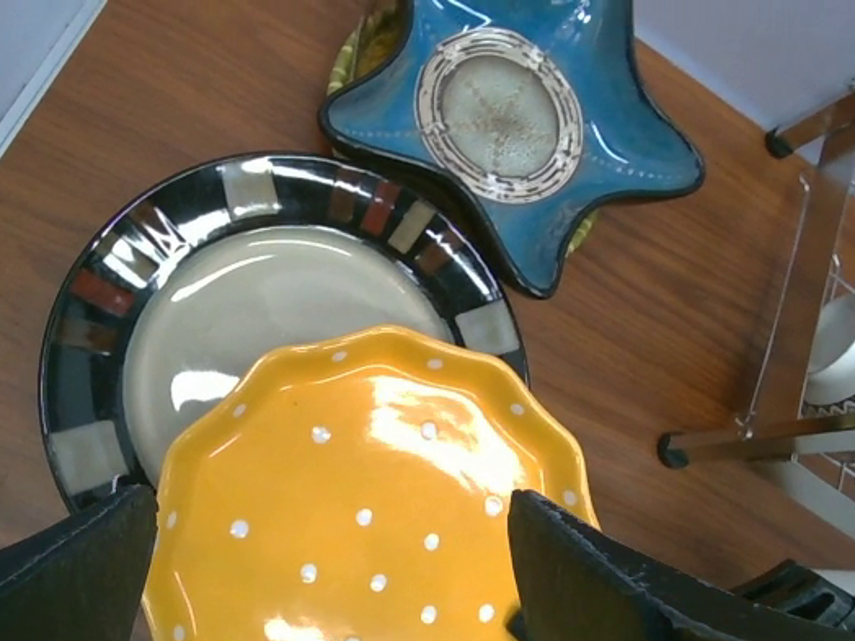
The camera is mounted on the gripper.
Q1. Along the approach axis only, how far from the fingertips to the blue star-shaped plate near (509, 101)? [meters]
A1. roughly 0.286 m

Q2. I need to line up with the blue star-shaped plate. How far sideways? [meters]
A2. 0.092 m right

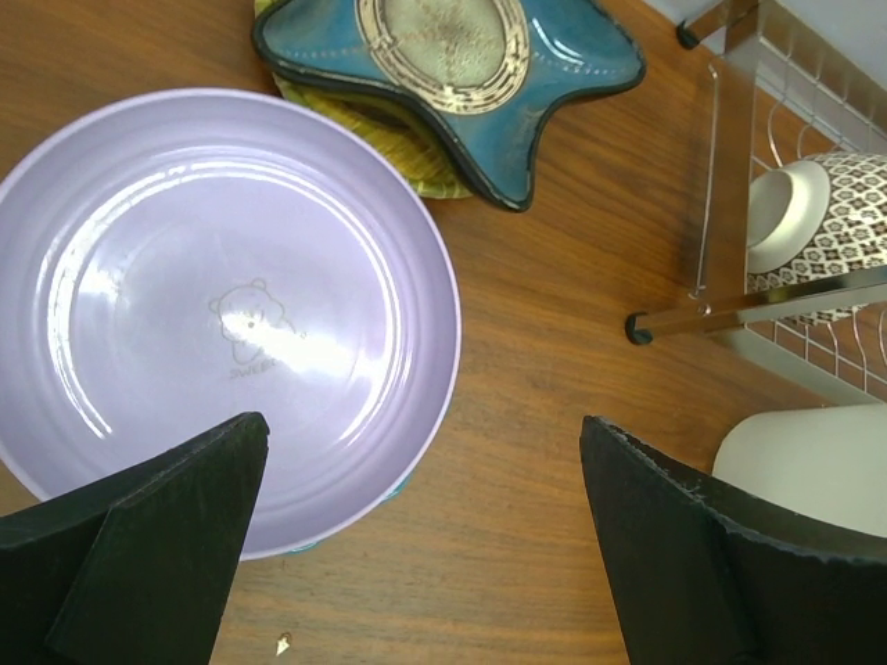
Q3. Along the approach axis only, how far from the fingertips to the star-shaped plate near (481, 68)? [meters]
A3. roughly 0.232 m

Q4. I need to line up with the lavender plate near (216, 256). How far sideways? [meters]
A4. 0.097 m left

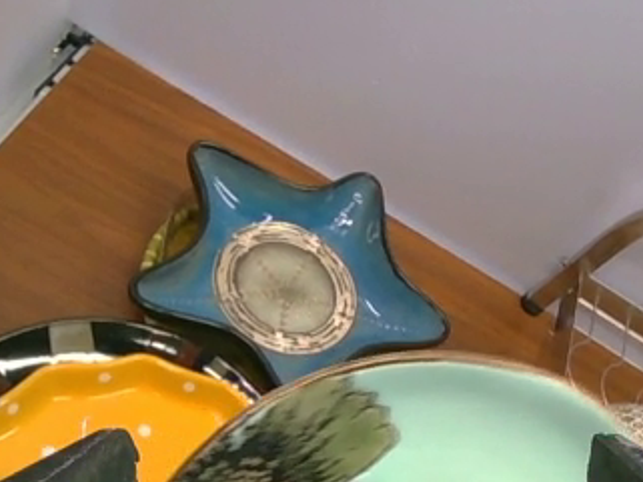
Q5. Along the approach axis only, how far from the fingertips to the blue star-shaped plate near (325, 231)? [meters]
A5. roughly 0.356 m

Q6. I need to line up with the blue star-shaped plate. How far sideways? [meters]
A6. 0.047 m left

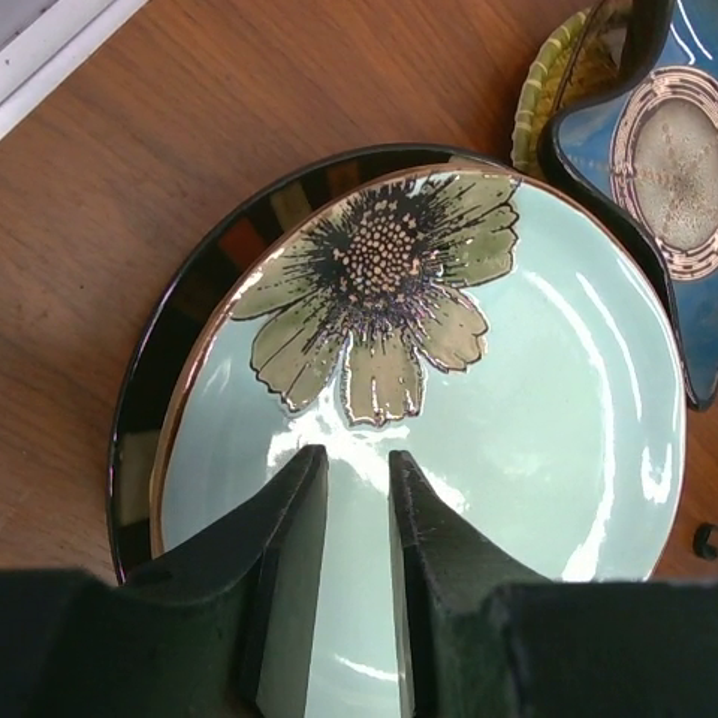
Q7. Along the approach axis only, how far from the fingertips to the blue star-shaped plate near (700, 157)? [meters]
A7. roughly 0.196 m

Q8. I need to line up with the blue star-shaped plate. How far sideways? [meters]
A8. 0.170 m right

